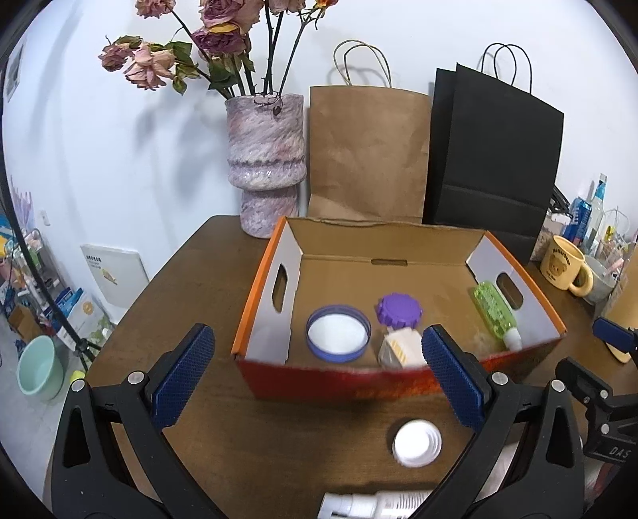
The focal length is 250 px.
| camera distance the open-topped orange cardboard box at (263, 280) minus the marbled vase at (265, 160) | -10.4 centimetres |
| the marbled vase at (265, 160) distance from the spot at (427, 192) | 27.1 centimetres |
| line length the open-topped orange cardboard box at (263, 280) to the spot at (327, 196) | 24.5 centimetres |
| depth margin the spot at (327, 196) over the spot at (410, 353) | 23.7 centimetres |
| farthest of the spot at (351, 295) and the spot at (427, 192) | the spot at (427, 192) |
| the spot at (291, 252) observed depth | 32.3 centimetres |
